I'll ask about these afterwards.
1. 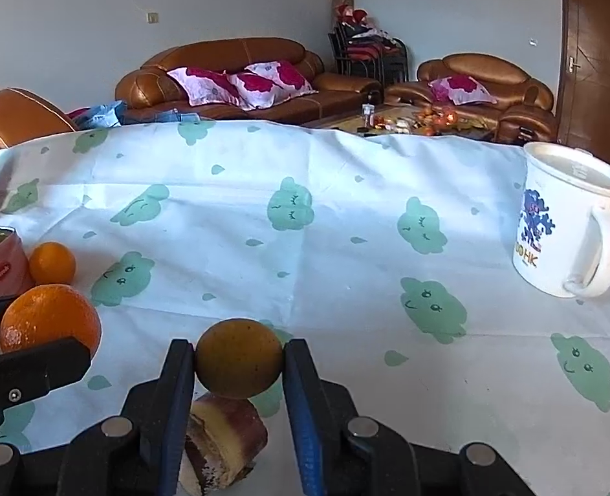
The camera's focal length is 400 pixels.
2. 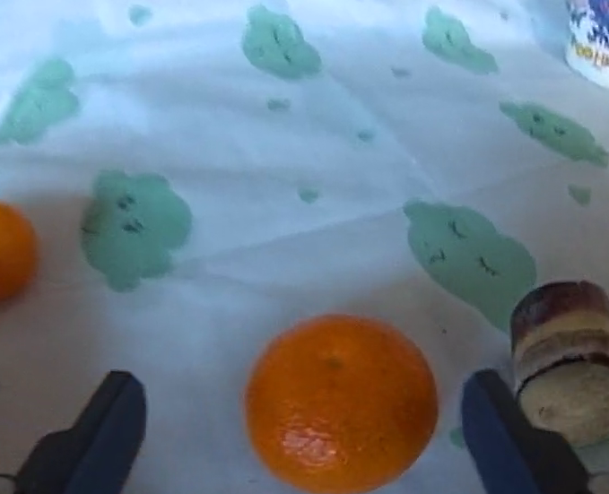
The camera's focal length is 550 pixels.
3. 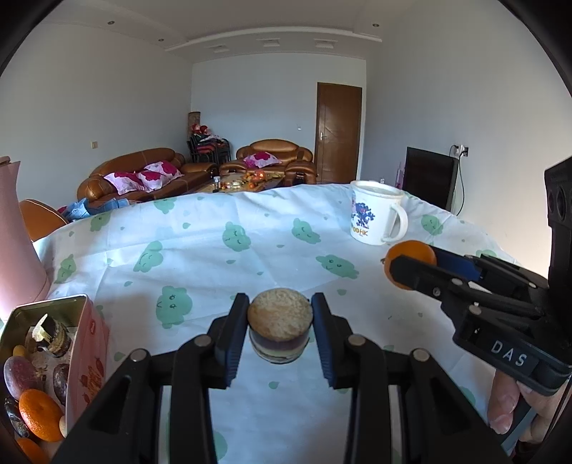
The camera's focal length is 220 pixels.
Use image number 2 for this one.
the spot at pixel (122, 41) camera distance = 29.6 centimeters
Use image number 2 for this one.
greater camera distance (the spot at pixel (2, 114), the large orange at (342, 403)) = the spot at pixel (2, 114)
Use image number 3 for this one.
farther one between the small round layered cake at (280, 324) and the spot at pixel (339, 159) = the spot at pixel (339, 159)
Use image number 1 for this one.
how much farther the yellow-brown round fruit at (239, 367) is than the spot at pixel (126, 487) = 5.2 centimeters
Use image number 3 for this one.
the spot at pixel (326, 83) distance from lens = 331.9 centimeters
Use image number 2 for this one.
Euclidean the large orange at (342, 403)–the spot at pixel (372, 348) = 1.7 centimeters
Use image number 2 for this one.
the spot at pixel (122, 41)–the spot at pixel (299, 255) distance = 19.1 centimeters
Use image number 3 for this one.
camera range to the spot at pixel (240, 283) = 26.1 centimeters
